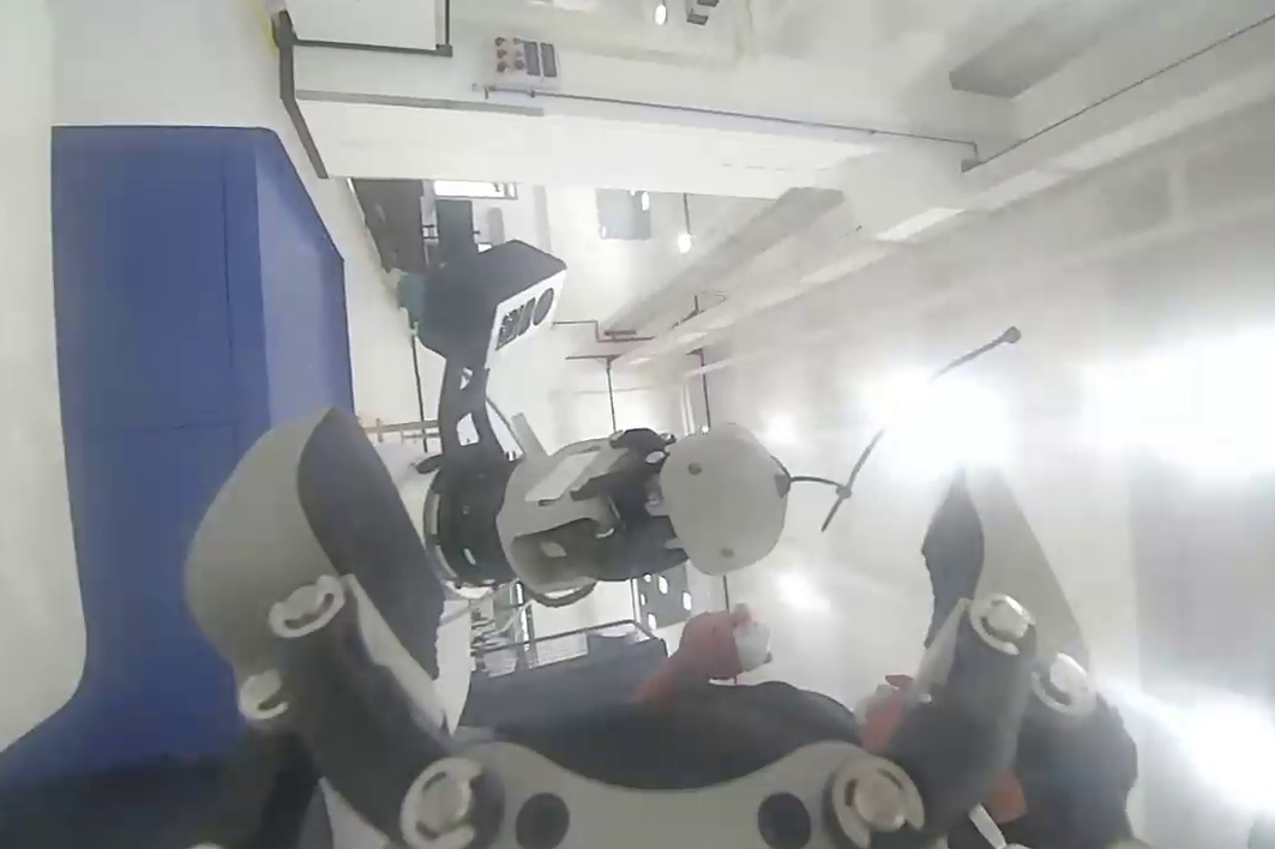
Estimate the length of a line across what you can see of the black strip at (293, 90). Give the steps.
Physical size ≈ 102.9 cm
Edges: (276, 18), (311, 164)
Size in the image = √((311 − 276)² + (164 − 18)²) = 150 px
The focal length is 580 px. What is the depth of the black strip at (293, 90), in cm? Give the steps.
Distance = focal length × physical size / size in the image = 580 × 102.9 / 150 = 397.9 cm
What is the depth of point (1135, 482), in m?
5.44
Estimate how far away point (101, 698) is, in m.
0.48
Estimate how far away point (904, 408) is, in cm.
714.8
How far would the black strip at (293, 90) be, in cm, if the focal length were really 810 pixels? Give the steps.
Distance = focal length × physical size / size in the image = 810 × 102.9 / 150 = 555.7 cm
